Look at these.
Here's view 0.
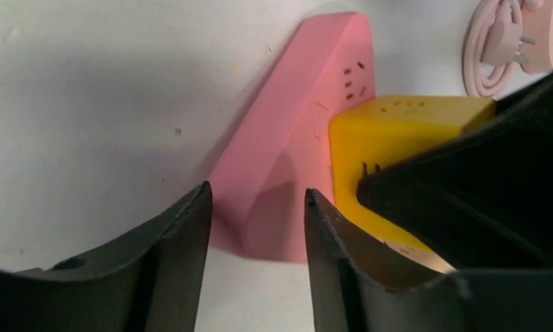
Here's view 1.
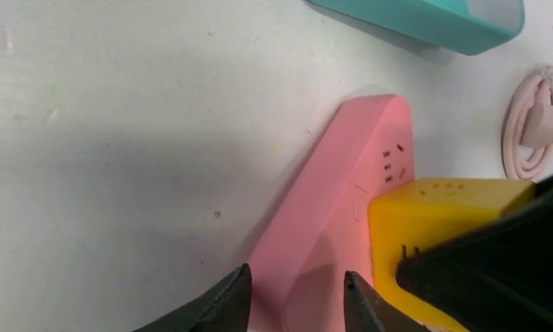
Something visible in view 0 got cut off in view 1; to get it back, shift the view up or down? down
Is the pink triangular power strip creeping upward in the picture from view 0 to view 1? no
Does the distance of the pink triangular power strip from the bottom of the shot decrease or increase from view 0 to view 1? decrease
